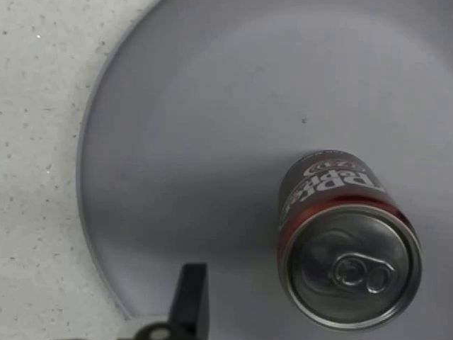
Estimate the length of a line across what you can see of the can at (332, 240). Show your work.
Actual span: about 5.3 cm
Endpoints: (278, 240), (417, 240)
Span in pixels = 417 - 278 = 139 px
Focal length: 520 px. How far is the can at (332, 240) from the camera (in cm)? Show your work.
Distance from the camera = focal length * actual span / span in pixels = 520 * 5.3 / 139 = 19.8 cm
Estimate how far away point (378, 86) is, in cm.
27.9
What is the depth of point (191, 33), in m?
0.27
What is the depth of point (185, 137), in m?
0.29
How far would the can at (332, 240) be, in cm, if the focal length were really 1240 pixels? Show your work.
Distance from the camera = focal length * actual span / span in pixels = 1240 * 5.3 / 139 = 47.3 cm
